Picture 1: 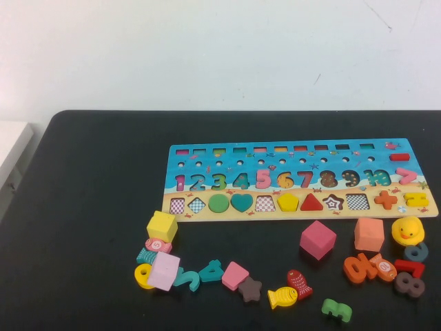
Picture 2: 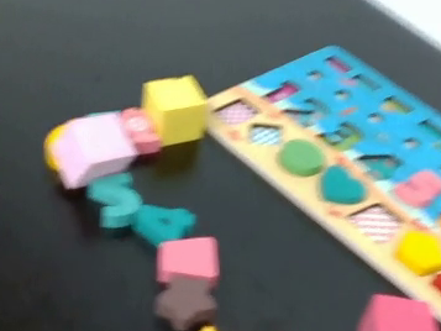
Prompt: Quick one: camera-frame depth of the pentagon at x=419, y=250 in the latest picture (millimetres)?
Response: 486 mm

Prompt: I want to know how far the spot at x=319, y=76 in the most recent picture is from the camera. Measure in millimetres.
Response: 626 mm

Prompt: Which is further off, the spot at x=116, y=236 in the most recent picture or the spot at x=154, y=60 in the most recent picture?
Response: the spot at x=154, y=60 in the most recent picture

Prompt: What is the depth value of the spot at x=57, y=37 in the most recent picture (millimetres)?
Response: 628 mm

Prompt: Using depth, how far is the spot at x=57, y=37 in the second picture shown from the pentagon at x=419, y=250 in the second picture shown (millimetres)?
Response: 341 mm

